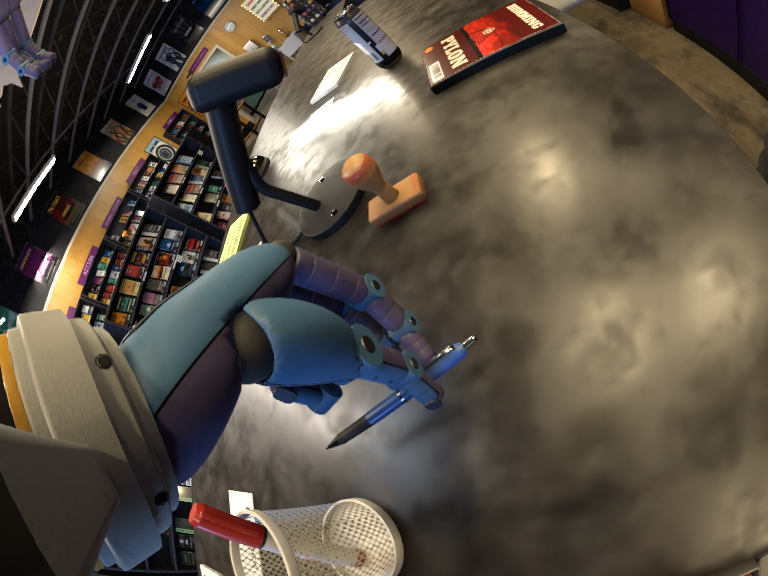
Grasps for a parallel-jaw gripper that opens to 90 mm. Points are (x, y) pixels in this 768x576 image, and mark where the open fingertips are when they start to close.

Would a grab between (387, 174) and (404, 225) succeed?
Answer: No

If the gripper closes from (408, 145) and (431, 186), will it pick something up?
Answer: No

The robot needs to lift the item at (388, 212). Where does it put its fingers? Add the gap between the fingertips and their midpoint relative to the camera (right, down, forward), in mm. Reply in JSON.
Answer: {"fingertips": [[352, 200], [395, 159]], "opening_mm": 55, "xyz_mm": [-10, -96, 267]}

